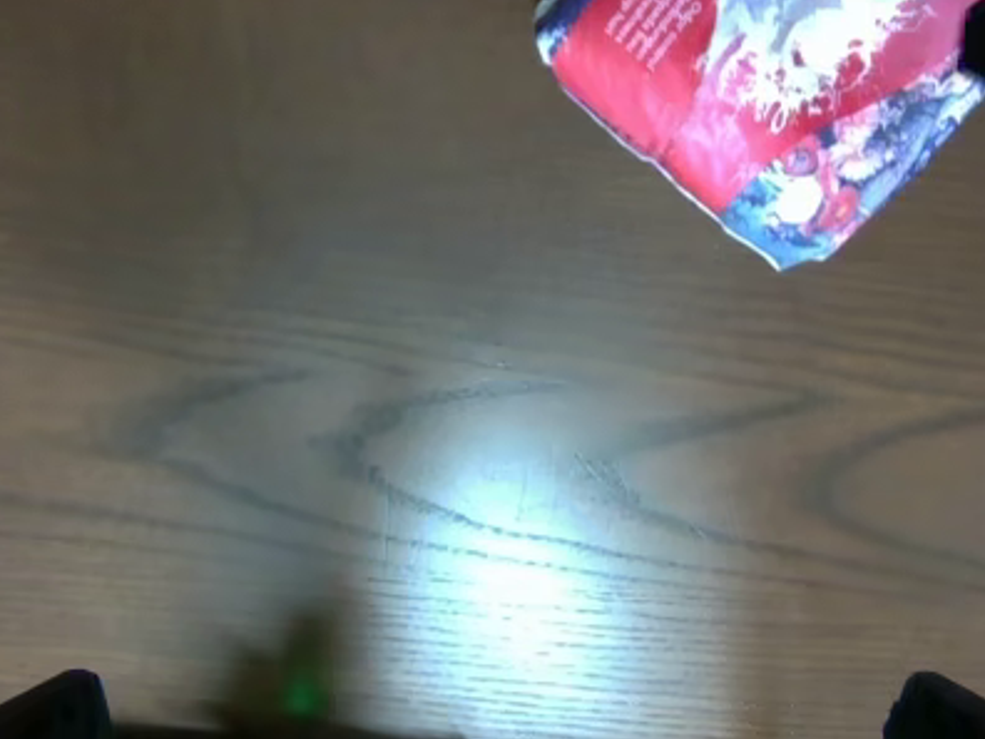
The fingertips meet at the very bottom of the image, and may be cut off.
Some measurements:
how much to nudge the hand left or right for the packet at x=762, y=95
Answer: Roughly 84 mm to the right.
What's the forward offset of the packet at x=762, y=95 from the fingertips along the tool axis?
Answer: 199 mm or so.
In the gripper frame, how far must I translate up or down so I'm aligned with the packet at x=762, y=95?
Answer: Nudge it 56 mm up.
